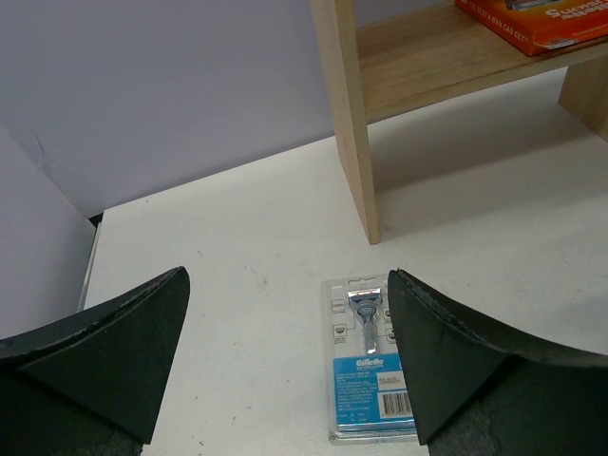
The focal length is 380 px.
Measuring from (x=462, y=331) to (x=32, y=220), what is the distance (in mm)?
677

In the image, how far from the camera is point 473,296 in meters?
0.443

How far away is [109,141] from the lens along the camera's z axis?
62.3 cm

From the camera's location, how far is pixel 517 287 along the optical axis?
438mm

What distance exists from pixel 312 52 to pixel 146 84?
10.29 inches

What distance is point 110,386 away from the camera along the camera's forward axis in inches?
3.53

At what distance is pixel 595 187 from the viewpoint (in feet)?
1.653

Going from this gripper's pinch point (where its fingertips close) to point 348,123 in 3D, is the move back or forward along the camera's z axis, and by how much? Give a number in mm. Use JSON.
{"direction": "forward", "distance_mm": 266}

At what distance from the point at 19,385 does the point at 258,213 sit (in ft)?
1.835

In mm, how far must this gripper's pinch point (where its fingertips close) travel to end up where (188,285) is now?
41

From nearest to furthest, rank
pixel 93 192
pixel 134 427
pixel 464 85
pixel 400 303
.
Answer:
pixel 134 427
pixel 400 303
pixel 464 85
pixel 93 192

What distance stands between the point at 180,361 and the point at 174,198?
1.073ft

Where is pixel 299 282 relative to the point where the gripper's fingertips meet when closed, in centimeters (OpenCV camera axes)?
(0.2, 5.1, 36.2)

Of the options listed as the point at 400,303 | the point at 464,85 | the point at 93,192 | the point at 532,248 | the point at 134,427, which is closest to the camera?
the point at 134,427

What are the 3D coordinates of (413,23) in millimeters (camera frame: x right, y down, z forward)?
(143, -267, 472)

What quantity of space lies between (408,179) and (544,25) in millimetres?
273

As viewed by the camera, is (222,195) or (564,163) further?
(222,195)

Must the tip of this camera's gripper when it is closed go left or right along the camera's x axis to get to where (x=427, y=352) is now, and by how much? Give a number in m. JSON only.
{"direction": "right", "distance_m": 0.040}

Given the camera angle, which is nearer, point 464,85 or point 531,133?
point 464,85

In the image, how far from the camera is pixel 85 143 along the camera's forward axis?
0.617 m

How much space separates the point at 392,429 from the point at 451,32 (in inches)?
17.28

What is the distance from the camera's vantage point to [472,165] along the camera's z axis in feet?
1.901

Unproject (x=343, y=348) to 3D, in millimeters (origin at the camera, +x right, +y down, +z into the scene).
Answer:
(49, 135, 438)

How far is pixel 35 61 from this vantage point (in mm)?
515

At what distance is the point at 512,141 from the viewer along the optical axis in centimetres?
59.5

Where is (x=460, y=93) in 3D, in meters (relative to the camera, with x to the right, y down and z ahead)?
(0.158, -0.138, 0.369)

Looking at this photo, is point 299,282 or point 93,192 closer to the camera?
point 299,282
